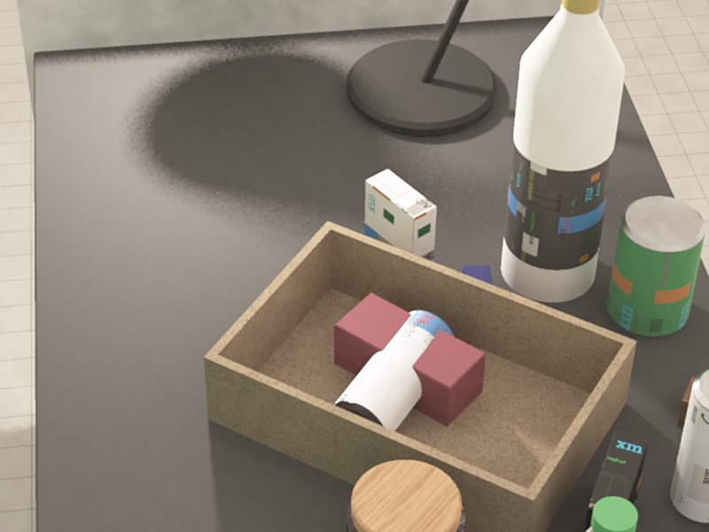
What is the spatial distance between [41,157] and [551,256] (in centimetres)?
53.5

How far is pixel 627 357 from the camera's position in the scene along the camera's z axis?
4.623ft

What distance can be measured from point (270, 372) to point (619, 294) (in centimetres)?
31.8

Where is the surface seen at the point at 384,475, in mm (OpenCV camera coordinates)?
(22, 156, 1266)

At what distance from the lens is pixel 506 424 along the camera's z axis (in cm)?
144.6

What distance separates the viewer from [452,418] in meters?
1.443

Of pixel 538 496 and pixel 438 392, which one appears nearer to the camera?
pixel 538 496

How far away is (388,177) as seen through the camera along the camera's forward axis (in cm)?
156.1

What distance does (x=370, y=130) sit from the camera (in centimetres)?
175.1

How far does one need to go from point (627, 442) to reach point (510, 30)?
2.227ft

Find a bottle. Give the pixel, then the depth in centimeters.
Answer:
[562,155], 144.9 centimeters

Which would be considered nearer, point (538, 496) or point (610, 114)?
point (538, 496)

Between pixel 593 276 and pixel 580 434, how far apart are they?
0.843 feet

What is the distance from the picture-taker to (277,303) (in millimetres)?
1475

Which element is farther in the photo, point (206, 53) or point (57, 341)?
point (206, 53)

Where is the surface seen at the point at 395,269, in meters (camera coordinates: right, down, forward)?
(0.037, 0.003, 1.508)

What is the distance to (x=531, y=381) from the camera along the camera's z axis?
58.42 inches

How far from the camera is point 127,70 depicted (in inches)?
71.78
